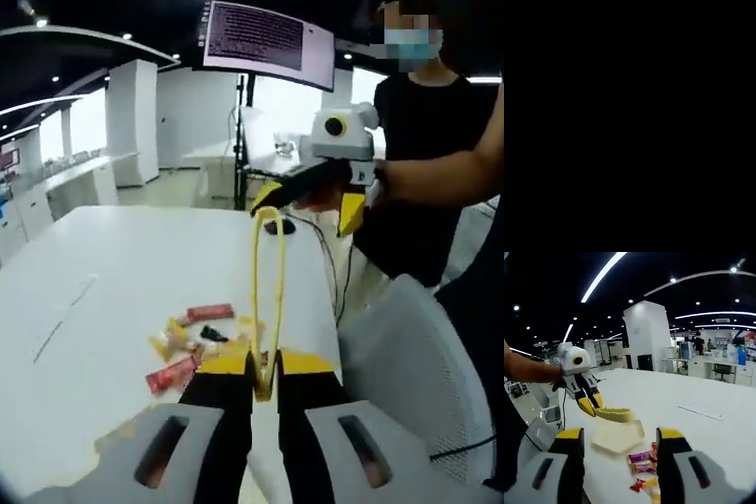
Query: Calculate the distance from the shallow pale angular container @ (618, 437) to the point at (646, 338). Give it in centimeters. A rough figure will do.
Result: 303 centimetres or so.
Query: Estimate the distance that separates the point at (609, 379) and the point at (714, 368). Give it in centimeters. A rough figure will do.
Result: Looks like 297 centimetres.
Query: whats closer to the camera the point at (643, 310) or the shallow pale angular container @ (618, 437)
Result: The shallow pale angular container @ (618, 437) is in front.
